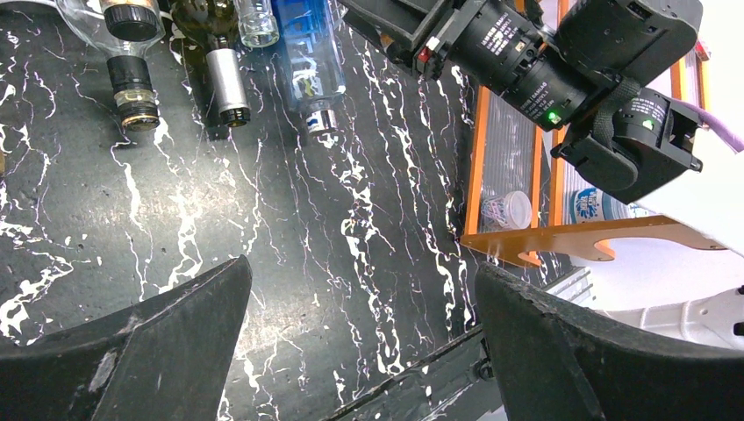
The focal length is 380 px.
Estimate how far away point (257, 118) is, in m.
0.43
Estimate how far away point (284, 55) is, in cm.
39.9
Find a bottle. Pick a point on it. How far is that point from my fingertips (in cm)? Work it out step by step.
Where the fingertips would meet: at (359, 259), depth ≈ 14.9 cm
Bottle: at (313, 74), depth ≈ 40.2 cm
Forward = object depth - fingertip depth = 40.2 - 14.9 = 25.3 cm
Right of the fingertips ≈ -5.2 cm
Down from the fingertips ≈ -16.7 cm
Straight-line distance = sqrt(forward^2 + right^2 + down^2) = sqrt(25.3^2 + (-5.2)^2 + (-16.7)^2) = 30.8 cm
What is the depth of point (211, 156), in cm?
39.5
